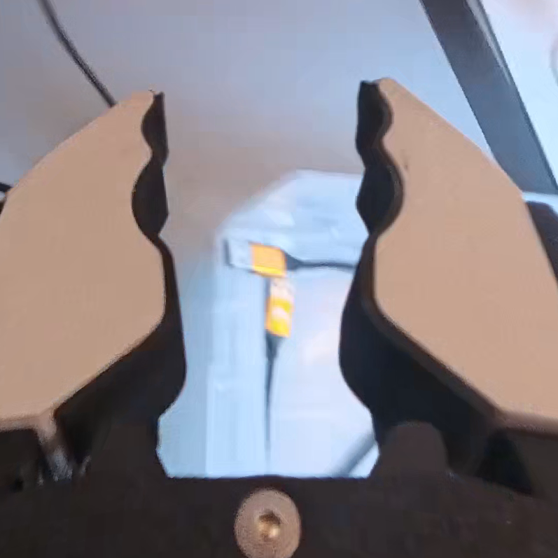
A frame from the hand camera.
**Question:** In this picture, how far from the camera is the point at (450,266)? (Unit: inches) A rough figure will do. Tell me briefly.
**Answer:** The point at (450,266) is at a depth of 3 inches.

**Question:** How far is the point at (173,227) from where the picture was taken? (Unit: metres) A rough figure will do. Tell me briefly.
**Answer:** In this image, the depth of the point at (173,227) is roughly 0.31 metres.

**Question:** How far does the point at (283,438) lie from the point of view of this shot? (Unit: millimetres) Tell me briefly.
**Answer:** The camera sees the point at (283,438) at a depth of 310 millimetres.

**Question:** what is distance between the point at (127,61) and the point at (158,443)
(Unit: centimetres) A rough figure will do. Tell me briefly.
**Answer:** The point at (127,61) and the point at (158,443) are 20 centimetres apart.

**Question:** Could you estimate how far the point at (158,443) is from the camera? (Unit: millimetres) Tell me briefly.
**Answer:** Along the camera's viewing axis, the point at (158,443) is 291 millimetres out.

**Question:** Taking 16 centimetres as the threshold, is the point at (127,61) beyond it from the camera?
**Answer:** Yes.

